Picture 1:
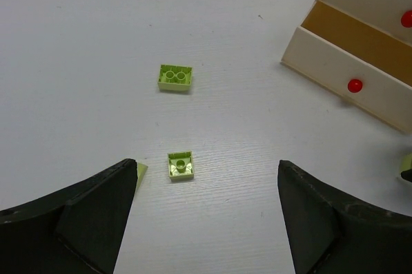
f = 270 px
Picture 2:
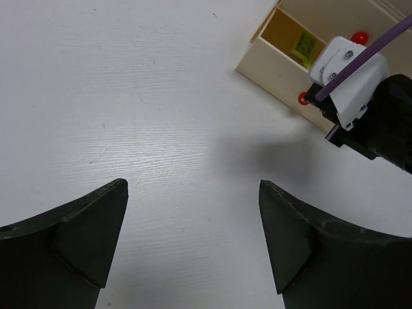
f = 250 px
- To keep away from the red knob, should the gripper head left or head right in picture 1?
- Left
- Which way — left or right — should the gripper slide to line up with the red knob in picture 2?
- Right
